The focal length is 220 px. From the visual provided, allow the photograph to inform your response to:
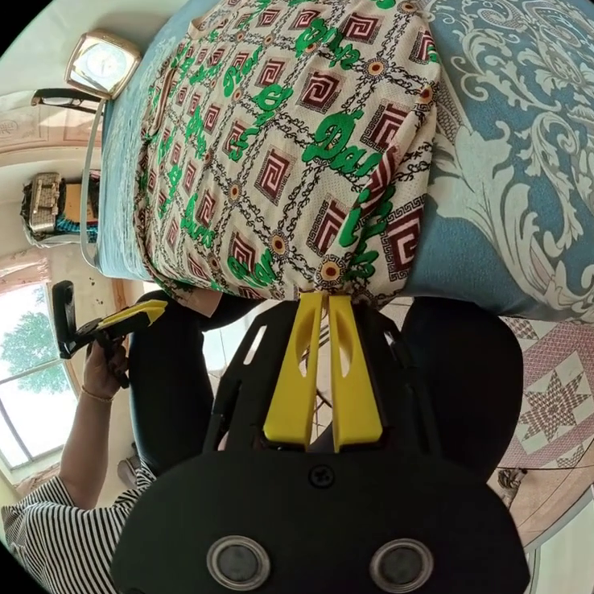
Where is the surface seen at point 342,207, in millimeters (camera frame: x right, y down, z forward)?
(38, -77, 181)

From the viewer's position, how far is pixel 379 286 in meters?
0.181

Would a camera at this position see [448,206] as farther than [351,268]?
No

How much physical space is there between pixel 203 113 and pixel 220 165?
0.480ft

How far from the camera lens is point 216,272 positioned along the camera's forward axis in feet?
1.067

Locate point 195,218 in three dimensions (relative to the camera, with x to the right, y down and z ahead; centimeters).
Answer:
(-15.6, -11.8, 31.5)

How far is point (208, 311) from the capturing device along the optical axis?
0.516 meters

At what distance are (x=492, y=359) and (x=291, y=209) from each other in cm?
22.9

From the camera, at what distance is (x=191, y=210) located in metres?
0.330

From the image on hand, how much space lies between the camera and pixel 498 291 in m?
0.129

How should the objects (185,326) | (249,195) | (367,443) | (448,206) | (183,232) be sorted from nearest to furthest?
(367,443)
(448,206)
(249,195)
(183,232)
(185,326)

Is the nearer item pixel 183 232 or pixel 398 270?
pixel 398 270

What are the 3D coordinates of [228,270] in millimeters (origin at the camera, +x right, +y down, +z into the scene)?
(-94, -36, 302)

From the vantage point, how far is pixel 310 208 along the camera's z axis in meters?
0.199

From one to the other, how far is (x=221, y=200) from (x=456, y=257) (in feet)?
0.906

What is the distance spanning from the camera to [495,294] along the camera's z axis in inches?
5.21

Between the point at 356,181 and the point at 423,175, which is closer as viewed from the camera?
the point at 423,175

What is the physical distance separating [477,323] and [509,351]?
4.1cm

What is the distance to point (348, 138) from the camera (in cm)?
16.8

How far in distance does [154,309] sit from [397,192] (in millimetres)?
481

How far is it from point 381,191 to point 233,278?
0.231 m

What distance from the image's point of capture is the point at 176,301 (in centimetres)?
49.9

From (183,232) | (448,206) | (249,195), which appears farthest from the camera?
(183,232)
